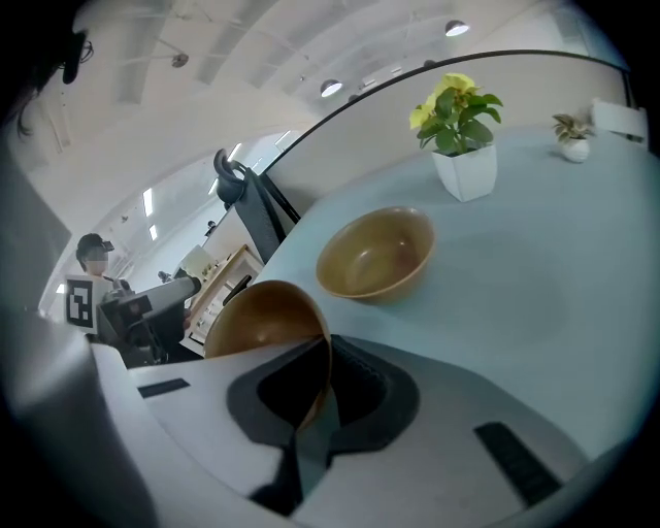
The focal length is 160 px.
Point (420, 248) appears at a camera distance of 13.7 centimetres.
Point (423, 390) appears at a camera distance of 7.8 centimetres.
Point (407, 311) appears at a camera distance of 12.4 centimetres.
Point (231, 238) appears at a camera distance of 107.8 centimetres.
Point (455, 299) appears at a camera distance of 10.5 centimetres.
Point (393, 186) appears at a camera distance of 32.1 centimetres.
